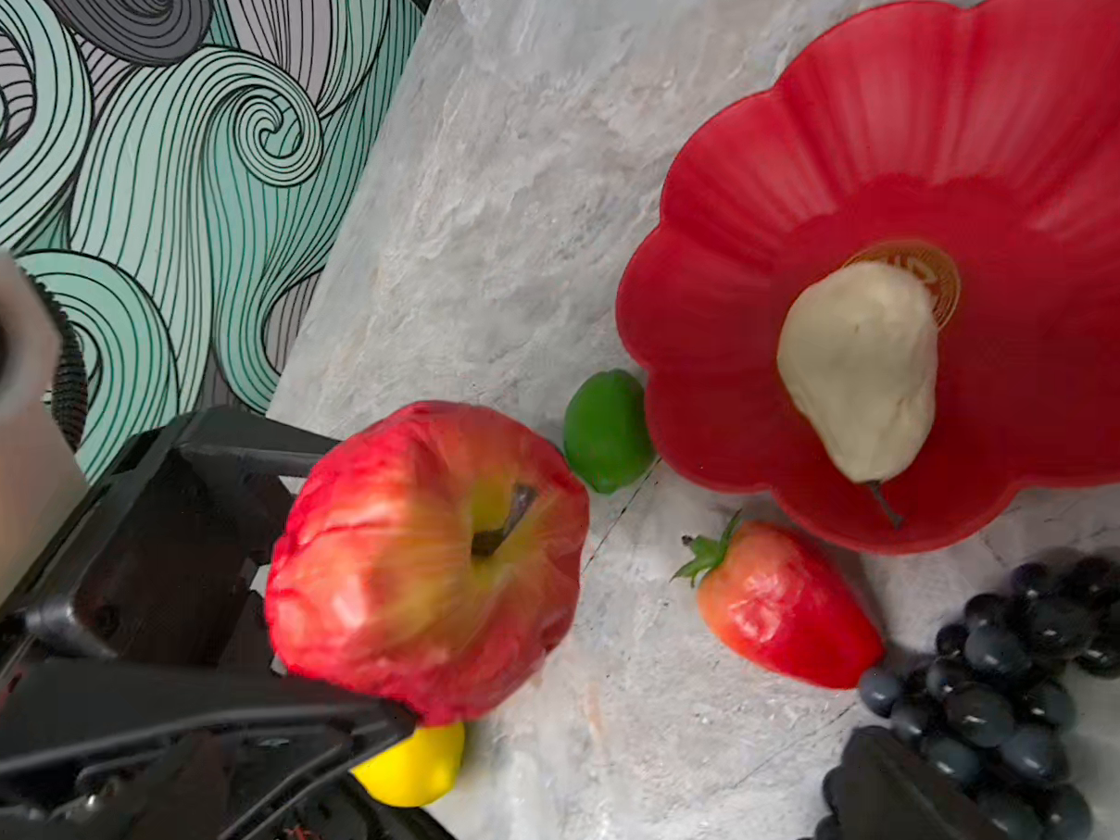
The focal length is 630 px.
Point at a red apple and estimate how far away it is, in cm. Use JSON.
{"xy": [438, 524], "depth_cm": 11.7}
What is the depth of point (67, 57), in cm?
55.4
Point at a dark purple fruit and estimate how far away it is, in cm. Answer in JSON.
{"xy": [1062, 624], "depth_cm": 21.0}
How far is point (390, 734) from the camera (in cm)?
13.2
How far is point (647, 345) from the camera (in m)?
0.342
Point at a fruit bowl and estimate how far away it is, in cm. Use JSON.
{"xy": [1006, 146], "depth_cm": 29.3}
